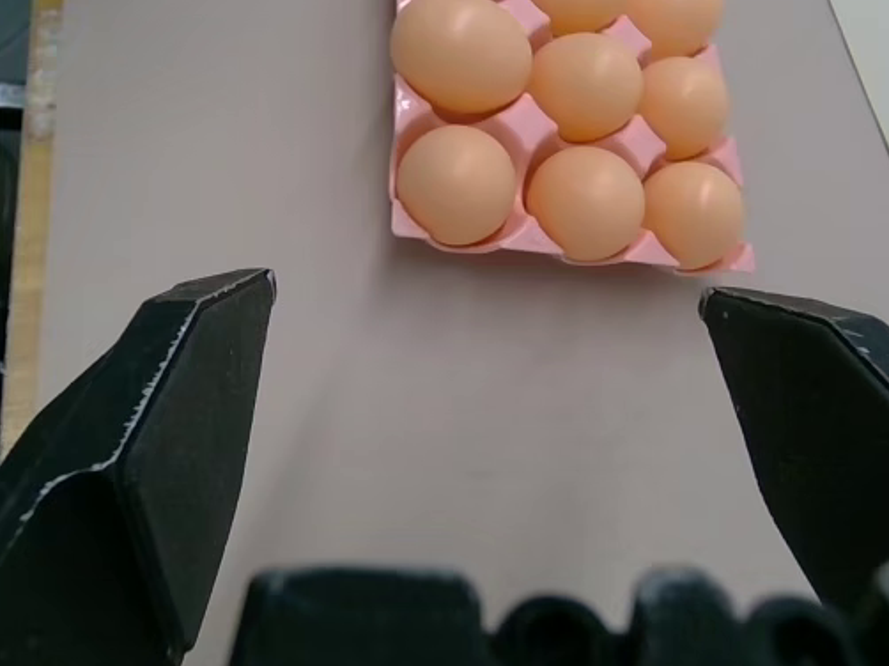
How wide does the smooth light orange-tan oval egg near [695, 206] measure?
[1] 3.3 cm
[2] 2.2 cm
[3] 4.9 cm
[1] 3.3 cm
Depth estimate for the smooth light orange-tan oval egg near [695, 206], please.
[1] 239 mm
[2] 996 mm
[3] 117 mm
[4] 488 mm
[1] 239 mm
